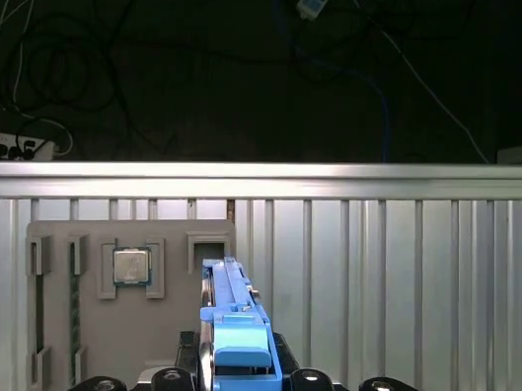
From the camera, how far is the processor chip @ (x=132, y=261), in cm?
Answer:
37.7 cm.
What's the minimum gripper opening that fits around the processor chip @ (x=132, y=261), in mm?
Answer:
I'd say 34 mm.
